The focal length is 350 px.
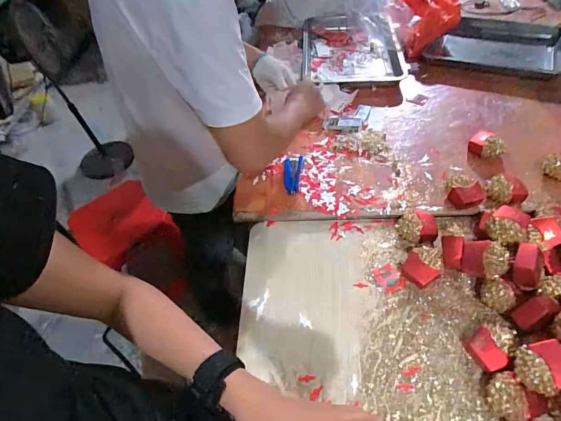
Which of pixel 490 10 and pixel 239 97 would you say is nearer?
pixel 239 97

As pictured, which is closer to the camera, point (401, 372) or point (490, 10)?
point (401, 372)

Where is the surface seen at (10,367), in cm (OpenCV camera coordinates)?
(-20.8, 12.2, 28.1)

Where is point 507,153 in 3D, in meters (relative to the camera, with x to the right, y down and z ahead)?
(0.587, -0.146, 0.872)

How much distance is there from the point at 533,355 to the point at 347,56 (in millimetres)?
1162

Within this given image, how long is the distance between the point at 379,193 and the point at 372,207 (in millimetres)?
49

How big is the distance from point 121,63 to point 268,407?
608 millimetres

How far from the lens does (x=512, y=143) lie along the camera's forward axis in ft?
2.934

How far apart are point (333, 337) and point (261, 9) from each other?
6.008 feet

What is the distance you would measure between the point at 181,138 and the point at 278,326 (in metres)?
0.438

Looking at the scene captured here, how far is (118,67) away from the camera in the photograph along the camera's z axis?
0.652m

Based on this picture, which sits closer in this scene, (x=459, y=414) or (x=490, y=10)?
(x=459, y=414)

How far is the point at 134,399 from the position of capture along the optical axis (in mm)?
329

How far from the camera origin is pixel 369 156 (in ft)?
3.046

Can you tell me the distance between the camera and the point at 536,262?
1.973 ft

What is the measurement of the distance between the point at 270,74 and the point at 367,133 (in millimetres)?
326

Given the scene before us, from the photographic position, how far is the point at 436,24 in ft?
3.980

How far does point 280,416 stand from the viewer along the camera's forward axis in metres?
0.336

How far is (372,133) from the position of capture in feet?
3.241

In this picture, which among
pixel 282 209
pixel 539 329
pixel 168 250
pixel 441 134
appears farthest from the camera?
pixel 168 250

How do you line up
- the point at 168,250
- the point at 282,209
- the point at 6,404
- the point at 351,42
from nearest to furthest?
the point at 6,404 < the point at 282,209 < the point at 168,250 < the point at 351,42

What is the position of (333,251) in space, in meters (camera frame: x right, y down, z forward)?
(0.119, 0.093, 0.776)

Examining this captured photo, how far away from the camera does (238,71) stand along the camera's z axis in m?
0.572
